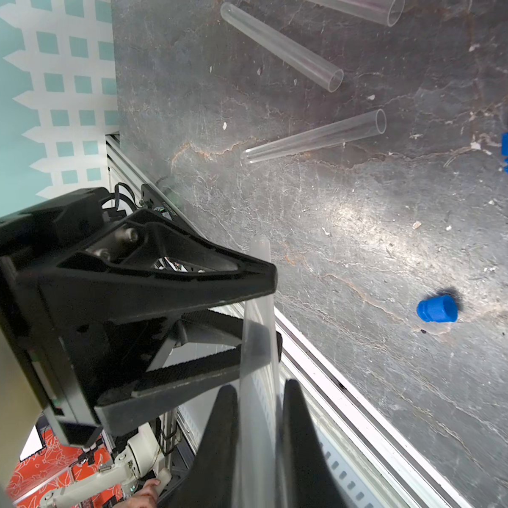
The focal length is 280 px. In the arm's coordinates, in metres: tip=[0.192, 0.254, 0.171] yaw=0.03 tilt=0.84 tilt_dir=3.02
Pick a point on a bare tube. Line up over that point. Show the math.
Bare tube: at (324, 73)
Spot straight below the gripper: (427, 268)
Gap right in the image ≈ -0.092 m
Gap up in the image ≈ 0.123 m
Image right, in the arm's axes = (cos(yaw), sin(yaw)) = (cos(0.03), sin(0.03)) = (1.000, 0.030)
Image up, in the arm's axes = (-sin(yaw), cos(yaw)) = (-0.030, 1.000)
Move = gap right * image right + gap up * image up = -0.092 * (1.000, 0.030) + 0.123 * (-0.030, 1.000) = (-0.096, 0.120) m
New position = tip + move = (0.192, 0.254) + (-0.096, 0.120) = (0.096, 0.374) m
Length of the move = sqrt((-0.096)^2 + 0.120^2) = 0.154 m
Lined up before moving (within 0.02 m)? 0.154 >= 0.02, so no
